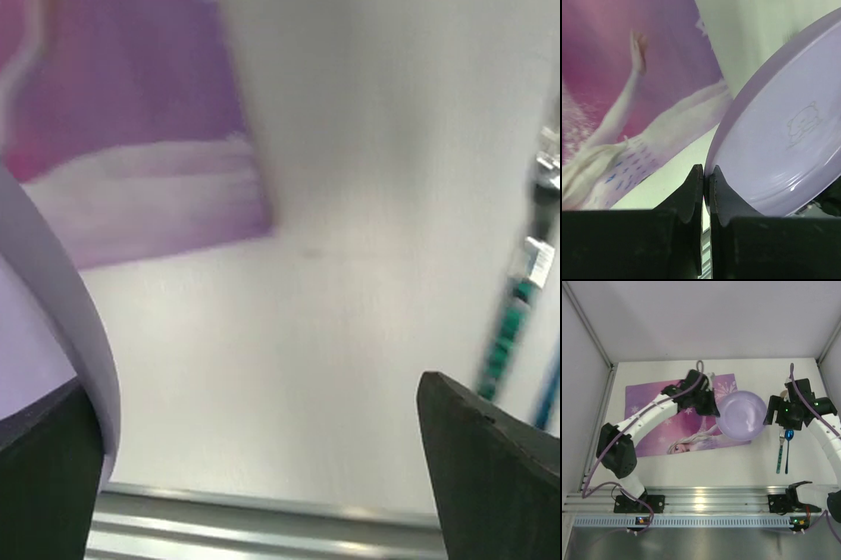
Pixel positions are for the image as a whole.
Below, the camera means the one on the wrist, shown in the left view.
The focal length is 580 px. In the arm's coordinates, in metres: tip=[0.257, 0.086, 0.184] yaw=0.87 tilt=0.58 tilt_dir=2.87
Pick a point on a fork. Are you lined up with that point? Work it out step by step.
Fork: at (532, 284)
Spot straight below the gripper: (359, 232)
Error right in the image: about 0.091 m
Error up in the image: about -0.020 m
Image right, in the arm's axes = (cos(yaw), sin(yaw)) = (cos(0.87), sin(0.87)) = (0.645, 0.764)
Image up, in the arm's axes = (-sin(yaw), cos(yaw)) = (-0.764, 0.645)
Move = error right * image right + error up * image up = 0.091 * (0.645, 0.764) + (-0.020) * (-0.764, 0.645) = (0.074, 0.057) m
New position = tip + move = (0.257, 0.086) + (0.074, 0.057) = (0.331, 0.143) m
Length of the move = sqrt(0.074^2 + 0.057^2) = 0.093 m
Lined up (within 0.02 m)? 0.093 >= 0.02, so no
